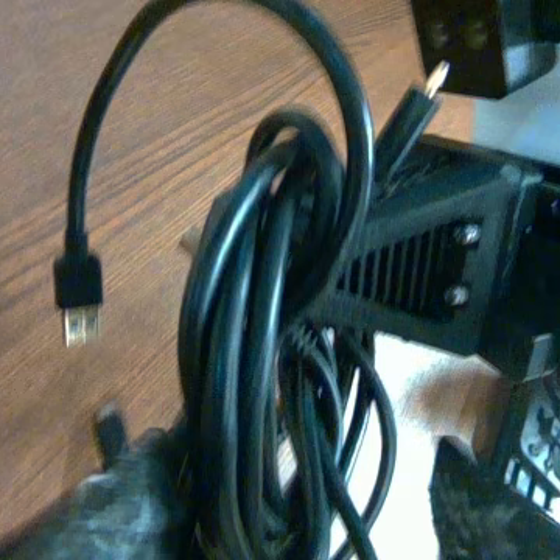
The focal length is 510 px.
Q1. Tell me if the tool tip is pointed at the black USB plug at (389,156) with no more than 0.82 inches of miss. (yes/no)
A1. No.

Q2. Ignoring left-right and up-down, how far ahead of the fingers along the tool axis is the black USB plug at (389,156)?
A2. About 3.3 inches along the axis.

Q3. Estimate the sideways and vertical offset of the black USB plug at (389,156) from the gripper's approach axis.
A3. It's 1.0 inches right and 1.5 inches up.

